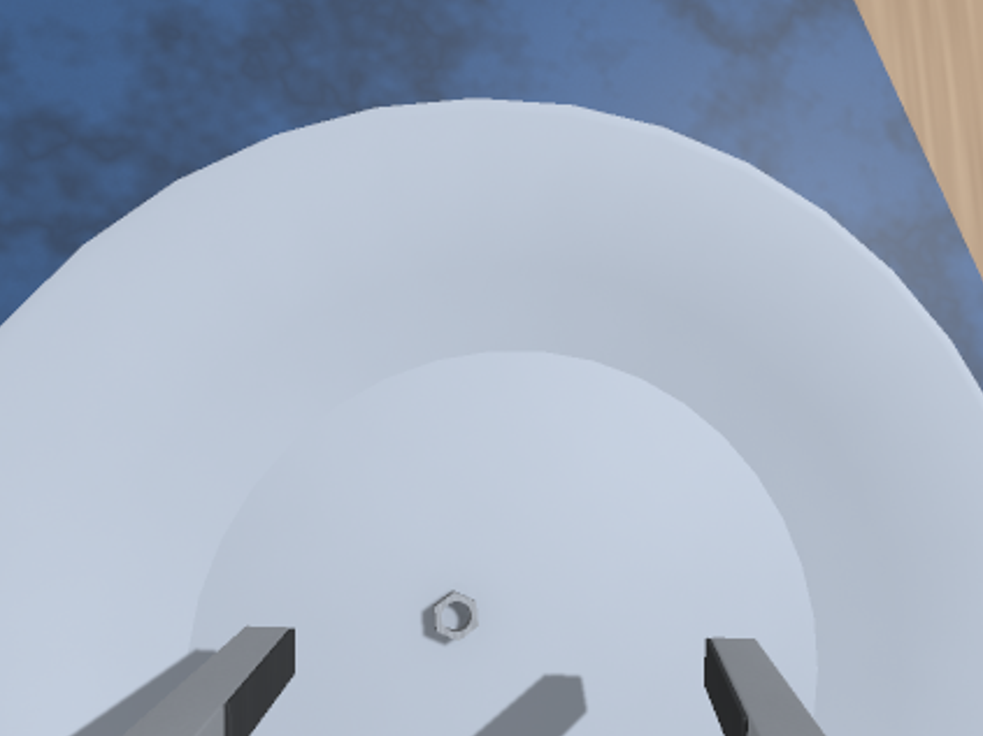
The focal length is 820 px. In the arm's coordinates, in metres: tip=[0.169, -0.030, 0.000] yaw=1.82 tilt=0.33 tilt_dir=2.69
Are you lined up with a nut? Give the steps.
Nut: at (470, 621)
Spot straight below the gripper: (477, 631)
Offset right in the picture ≈ -0.002 m
Offset up in the picture ≈ 0.003 m
Picture right, in the arm's axes = (cos(yaw), sin(yaw)) = (cos(1.82), sin(1.82)) = (-0.247, 0.969)
Picture up, in the arm's axes = (-sin(yaw), cos(yaw)) = (-0.969, -0.247)
Move = offset right × picture right + offset up × picture up = -0.002 × (-0.247, 0.969) + 0.003 × (-0.969, -0.247) = (-0.002, -0.003) m
Goal = tip + move = (0.169, -0.030) + (-0.002, -0.003) = (0.167, -0.033) m
Distance to move = √((-0.002)² + (-0.003)²) = 0.004 m
Lined up (within 0.02 m)? 0.004 < 0.02, so yes
